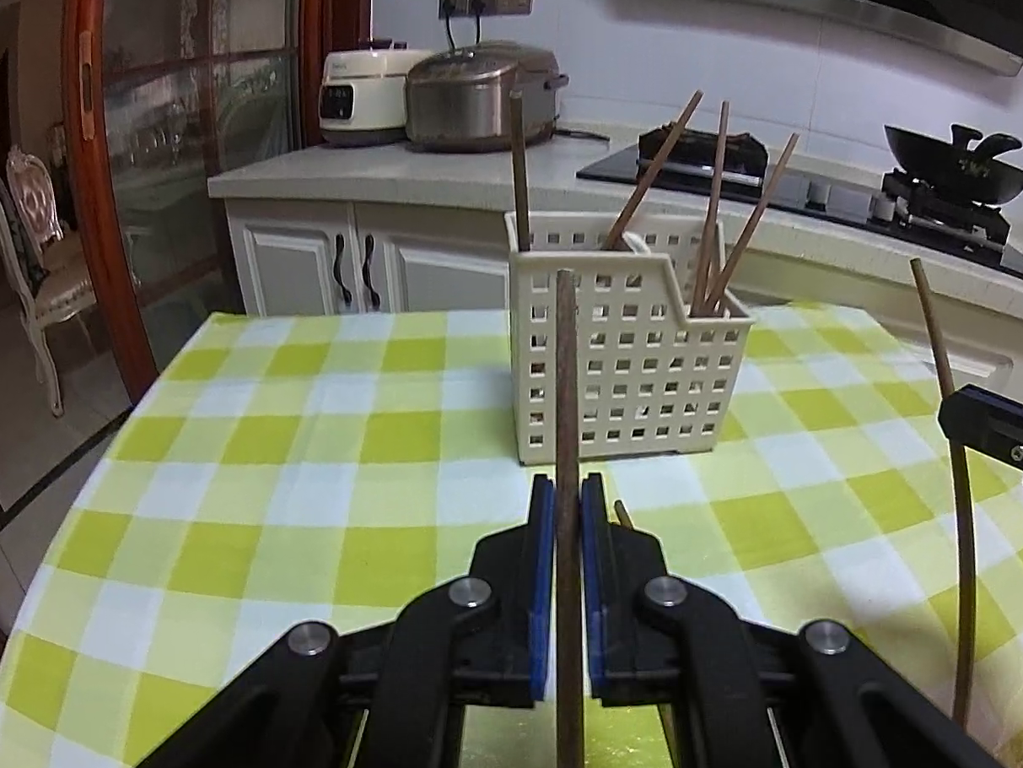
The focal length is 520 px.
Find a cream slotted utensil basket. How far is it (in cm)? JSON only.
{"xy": [621, 358], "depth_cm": 30.6}
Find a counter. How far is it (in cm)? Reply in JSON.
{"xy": [402, 168], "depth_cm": 78.4}
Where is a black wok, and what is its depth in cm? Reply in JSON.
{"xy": [959, 159], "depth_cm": 60.0}
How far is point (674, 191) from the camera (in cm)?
67.1
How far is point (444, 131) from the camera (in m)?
0.866
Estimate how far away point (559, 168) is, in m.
0.773
